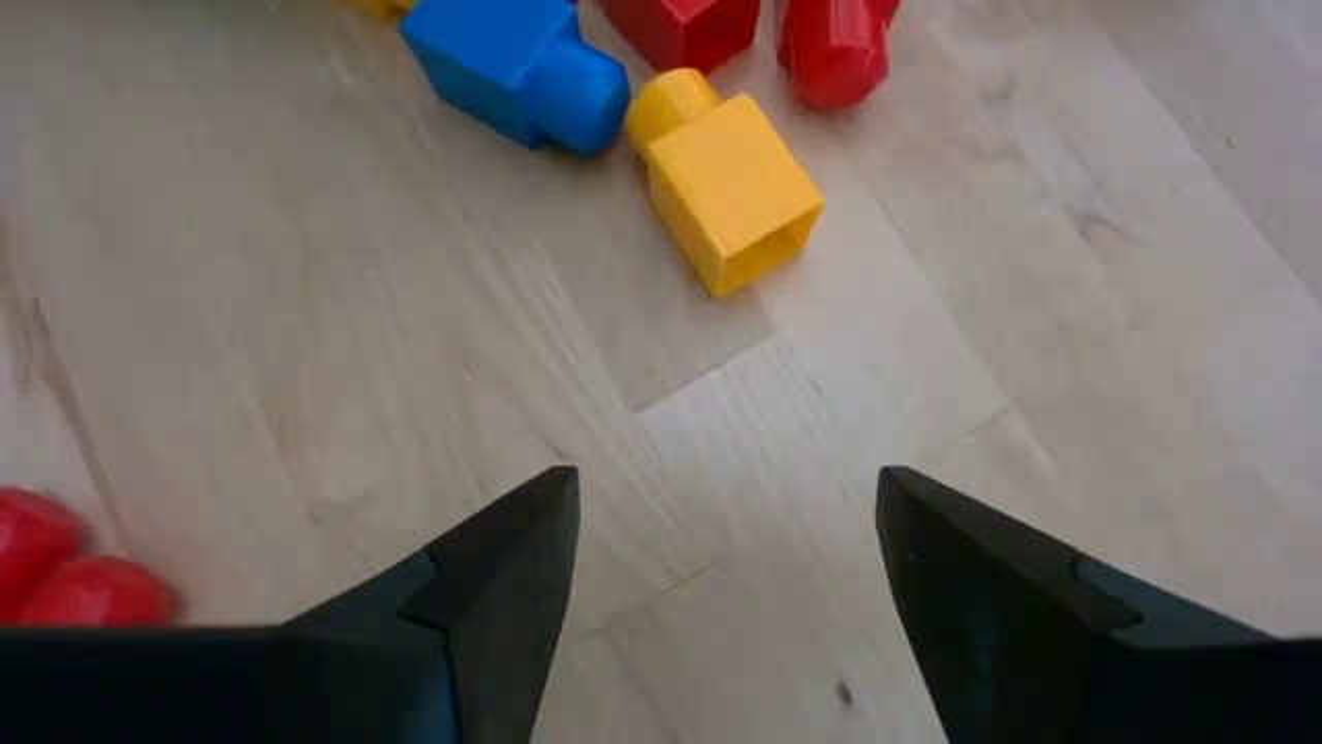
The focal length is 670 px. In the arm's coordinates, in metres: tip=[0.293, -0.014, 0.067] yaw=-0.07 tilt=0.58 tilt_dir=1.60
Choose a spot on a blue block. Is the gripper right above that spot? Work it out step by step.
Blue block: at (511, 65)
Going straight down, the gripper lands at: (723, 505)
Gap right in the image ≈ -0.054 m
Gap up in the image ≈ 0.114 m
Image right, in the arm's axes = (cos(yaw), sin(yaw)) = (cos(-0.07), sin(-0.07)) = (0.998, -0.070)
Image up, in the arm's axes = (-sin(yaw), cos(yaw)) = (0.070, 0.998)
Move = gap right × image right + gap up × image up = -0.054 × (0.998, -0.070) + 0.114 × (0.070, 0.998) = (-0.046, 0.118) m
Goal = tip + move = (0.293, -0.014) + (-0.046, 0.118) = (0.247, 0.104) m
Length of the move = √((-0.046)² + 0.118²) = 0.127 m
Lined up (within 0.02 m)? 0.127 ≥ 0.02, so no
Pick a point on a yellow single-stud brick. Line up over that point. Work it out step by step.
Yellow single-stud brick: at (736, 197)
Going straight down, the gripper lands at: (723, 505)
Gap right in the image ≈ 0.005 m
Gap up in the image ≈ 0.076 m
Image right, in the arm's axes = (cos(yaw), sin(yaw)) = (cos(-0.07), sin(-0.07)) = (0.998, -0.070)
Image up, in the arm's axes = (-sin(yaw), cos(yaw)) = (0.070, 0.998)
Move = gap right × image right + gap up × image up = 0.005 × (0.998, -0.070) + 0.076 × (0.070, 0.998) = (0.010, 0.075) m
Goal = tip + move = (0.293, -0.014) + (0.010, 0.075) = (0.303, 0.061) m
Length of the move = √(0.010² + 0.075²) = 0.076 m
Lined up already (within 0.02 m)? 0.076 ≥ 0.02, so no
